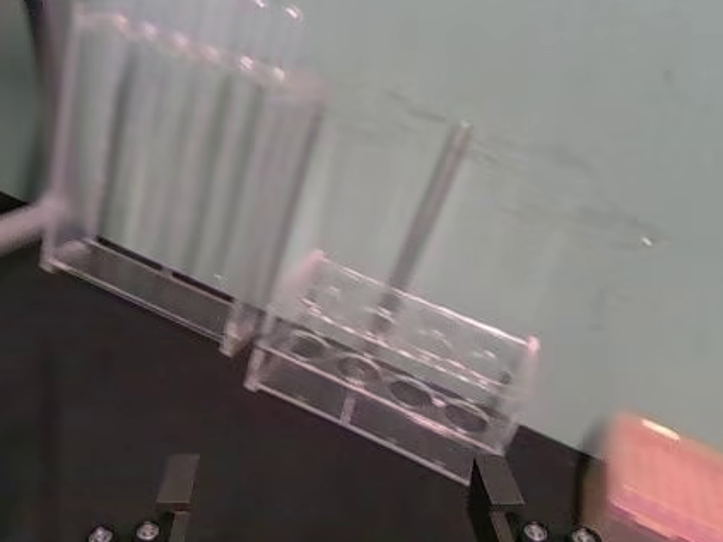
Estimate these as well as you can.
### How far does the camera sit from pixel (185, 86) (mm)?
Approx. 464 mm

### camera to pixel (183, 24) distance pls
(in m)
Approx. 0.399 m

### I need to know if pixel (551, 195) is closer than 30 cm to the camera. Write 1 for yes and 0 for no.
0

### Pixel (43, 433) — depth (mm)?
Approx. 331 mm

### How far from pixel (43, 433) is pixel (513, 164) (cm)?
Approx. 30.8 cm

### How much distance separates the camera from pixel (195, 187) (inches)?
Approx. 19.3 in

